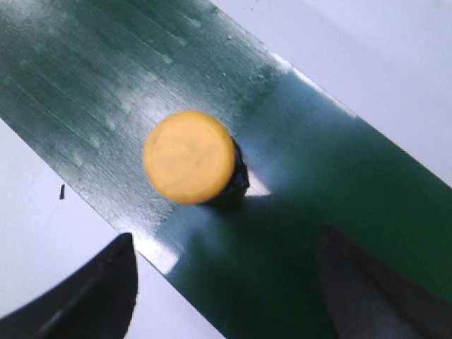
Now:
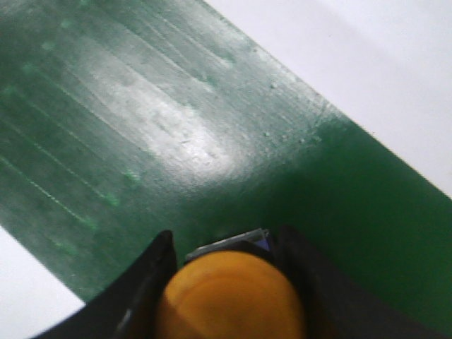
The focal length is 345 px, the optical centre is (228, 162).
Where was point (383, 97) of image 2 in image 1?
[390, 105]
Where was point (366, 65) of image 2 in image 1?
[375, 78]
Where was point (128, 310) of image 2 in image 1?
on the gripper
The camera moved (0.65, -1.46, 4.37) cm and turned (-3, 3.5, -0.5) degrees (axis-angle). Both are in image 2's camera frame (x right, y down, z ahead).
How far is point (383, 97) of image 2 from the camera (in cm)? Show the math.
Same point in image 1: (390, 105)
Lens distortion: small
Corrected for the turn = (390, 105) rotated by (3, -3.5, 0.5) degrees = (367, 89)
Disparity in x = 367 - 383 = -16 px
Pixels from centre = 367 - 228 = 139 px
Depth = (focal length × move right - pixels from centre × move ahead) / disparity = (345 × 0.65 - 139 × 4.37) / (-16) = (224.25 - 607.43) / (-16) = -383.18 / (-16) = 23.9 cm
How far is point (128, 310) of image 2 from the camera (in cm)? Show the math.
Same point in image 1: it moves with the camera, so can't triangulate
Depth by eye ≈ 7.1 cm
